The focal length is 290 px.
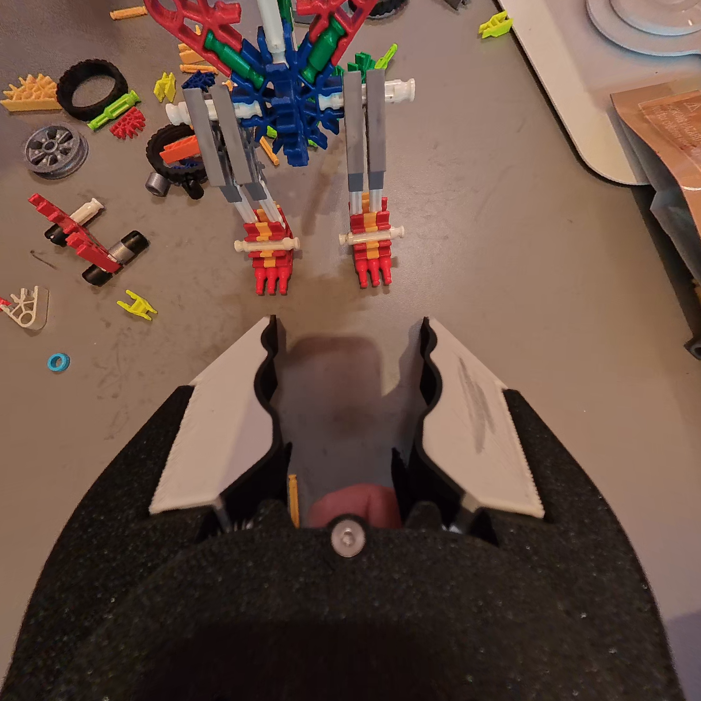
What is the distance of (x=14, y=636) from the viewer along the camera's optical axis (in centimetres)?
13.2

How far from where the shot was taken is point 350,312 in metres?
0.16

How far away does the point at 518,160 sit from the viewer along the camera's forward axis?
17.1cm

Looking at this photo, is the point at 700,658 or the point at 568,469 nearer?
the point at 568,469

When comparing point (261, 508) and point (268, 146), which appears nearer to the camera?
point (261, 508)

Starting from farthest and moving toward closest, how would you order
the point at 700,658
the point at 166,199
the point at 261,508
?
the point at 166,199 → the point at 700,658 → the point at 261,508

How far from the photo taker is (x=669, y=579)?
0.400 feet

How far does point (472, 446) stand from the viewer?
7.3 centimetres

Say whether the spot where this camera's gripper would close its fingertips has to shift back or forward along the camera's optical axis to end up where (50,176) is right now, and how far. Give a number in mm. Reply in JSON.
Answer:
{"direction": "forward", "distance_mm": 32}

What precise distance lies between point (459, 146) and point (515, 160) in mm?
33

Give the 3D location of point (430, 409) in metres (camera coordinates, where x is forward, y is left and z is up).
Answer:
(0.084, -0.023, -0.017)

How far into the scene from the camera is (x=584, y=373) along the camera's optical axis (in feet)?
0.47

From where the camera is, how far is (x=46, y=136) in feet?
0.62

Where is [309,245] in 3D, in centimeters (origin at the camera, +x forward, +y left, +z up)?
(16.7, 2.3, 6.0)

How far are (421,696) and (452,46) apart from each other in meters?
0.29

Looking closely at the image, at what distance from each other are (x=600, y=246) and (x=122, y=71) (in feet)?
1.07

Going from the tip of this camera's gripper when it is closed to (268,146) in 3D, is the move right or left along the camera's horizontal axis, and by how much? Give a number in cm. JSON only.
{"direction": "left", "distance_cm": 5.1}

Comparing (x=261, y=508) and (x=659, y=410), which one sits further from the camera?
(x=659, y=410)

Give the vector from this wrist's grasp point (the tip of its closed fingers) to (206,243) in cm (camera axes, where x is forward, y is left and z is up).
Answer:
(1.9, 8.4, 4.7)

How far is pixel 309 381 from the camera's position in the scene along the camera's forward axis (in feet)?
0.49

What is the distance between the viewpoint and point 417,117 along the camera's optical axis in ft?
0.59

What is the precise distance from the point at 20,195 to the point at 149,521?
250mm

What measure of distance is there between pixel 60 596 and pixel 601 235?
235 mm

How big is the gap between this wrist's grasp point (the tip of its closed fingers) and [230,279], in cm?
7.4

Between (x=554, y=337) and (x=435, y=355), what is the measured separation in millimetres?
83

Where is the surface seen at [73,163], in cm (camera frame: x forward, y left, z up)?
(18.4, 17.3, 11.7)

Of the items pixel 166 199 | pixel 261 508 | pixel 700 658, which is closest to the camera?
pixel 261 508
